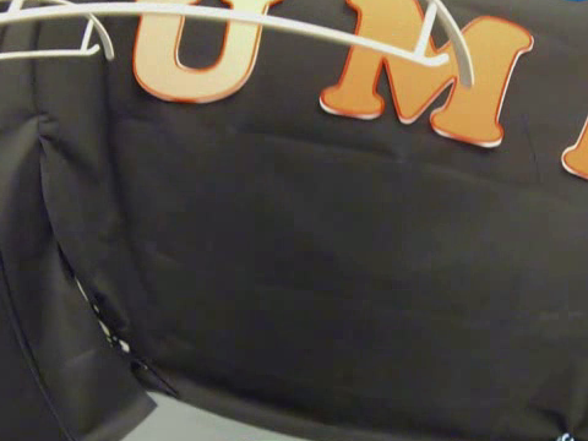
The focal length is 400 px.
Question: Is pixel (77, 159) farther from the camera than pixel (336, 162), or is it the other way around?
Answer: pixel (77, 159)

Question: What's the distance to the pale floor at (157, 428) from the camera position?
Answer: about 99.8 centimeters

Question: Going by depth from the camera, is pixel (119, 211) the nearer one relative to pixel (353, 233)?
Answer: no

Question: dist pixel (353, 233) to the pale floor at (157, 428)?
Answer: about 89.6 centimeters

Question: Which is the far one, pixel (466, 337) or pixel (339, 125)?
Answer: pixel (466, 337)

